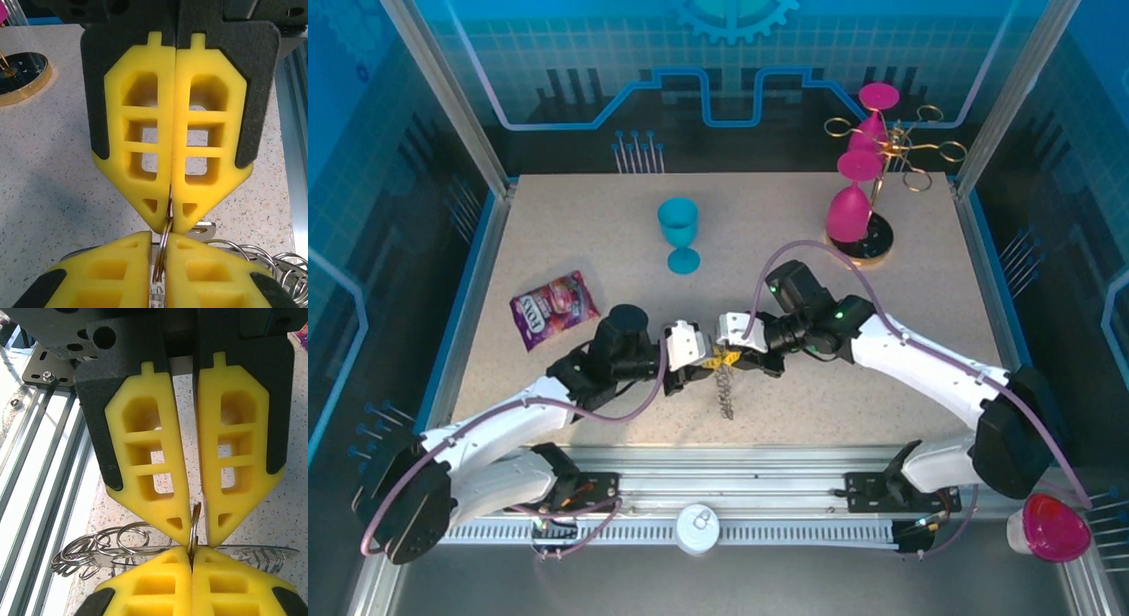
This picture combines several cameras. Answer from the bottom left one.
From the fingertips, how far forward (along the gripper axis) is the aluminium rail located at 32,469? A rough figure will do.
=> about 0.17 m
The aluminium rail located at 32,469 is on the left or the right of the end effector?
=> left
